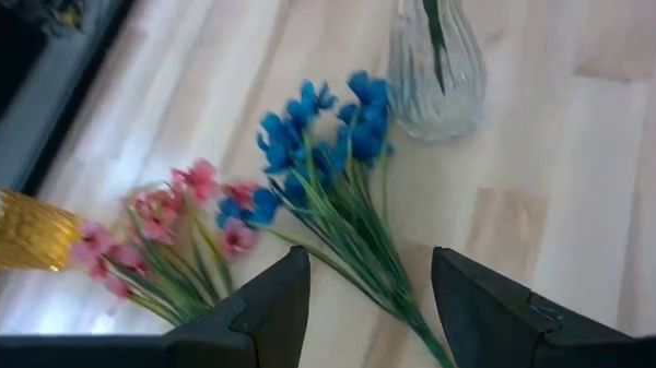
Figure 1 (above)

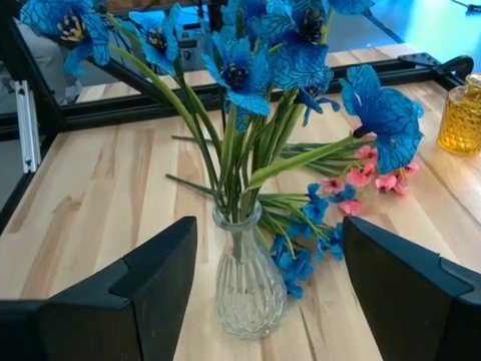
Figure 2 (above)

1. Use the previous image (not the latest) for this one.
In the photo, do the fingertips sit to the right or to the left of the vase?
Left
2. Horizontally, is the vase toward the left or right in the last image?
Right
